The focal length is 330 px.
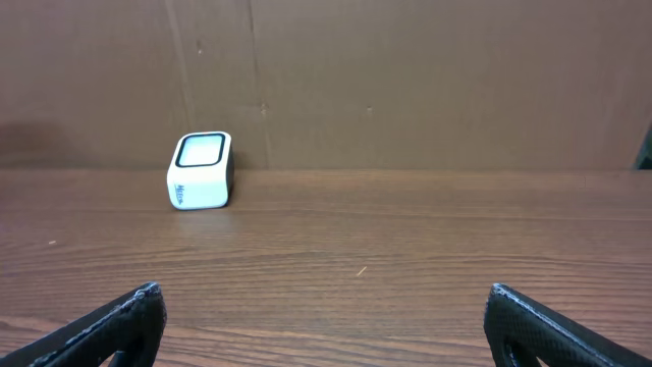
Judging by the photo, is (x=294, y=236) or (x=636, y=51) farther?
(x=636, y=51)

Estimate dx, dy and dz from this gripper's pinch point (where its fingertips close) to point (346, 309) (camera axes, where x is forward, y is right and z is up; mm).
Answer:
(237, 24, -93)

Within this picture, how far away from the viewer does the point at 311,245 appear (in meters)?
0.429

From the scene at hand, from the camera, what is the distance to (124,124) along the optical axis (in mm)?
658

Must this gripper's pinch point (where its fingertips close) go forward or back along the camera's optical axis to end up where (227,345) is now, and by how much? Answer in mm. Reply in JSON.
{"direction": "forward", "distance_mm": 204}

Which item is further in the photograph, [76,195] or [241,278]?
[76,195]

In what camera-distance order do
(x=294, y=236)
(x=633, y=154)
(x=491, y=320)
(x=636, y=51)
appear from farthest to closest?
(x=633, y=154) > (x=636, y=51) > (x=294, y=236) > (x=491, y=320)

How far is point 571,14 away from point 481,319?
1.611 ft

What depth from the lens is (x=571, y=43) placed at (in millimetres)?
522

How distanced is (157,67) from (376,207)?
1.529 ft

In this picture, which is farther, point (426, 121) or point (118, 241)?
point (426, 121)

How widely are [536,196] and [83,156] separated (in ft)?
2.883

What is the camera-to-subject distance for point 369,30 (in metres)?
0.540

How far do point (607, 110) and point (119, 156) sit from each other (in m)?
0.931

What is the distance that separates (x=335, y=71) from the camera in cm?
57.5

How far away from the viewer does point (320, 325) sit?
0.315 metres

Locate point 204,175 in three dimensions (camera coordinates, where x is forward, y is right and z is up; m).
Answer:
(0.502, -0.181, 0.010)

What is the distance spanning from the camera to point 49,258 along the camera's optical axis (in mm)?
421

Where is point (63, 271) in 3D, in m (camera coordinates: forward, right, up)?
(0.397, -0.315, -0.109)

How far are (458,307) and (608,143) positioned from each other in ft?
1.636

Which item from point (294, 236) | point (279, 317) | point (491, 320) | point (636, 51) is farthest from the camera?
point (636, 51)

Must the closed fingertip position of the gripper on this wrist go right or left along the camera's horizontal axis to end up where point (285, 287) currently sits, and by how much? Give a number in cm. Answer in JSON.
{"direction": "left", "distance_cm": 4.1}

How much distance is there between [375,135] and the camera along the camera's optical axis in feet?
2.035

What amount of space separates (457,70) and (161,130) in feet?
1.856

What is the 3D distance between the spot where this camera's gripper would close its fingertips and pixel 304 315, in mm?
253

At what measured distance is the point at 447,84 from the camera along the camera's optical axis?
567 millimetres

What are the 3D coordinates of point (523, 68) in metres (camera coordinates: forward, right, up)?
(0.546, 0.333, 0.189)
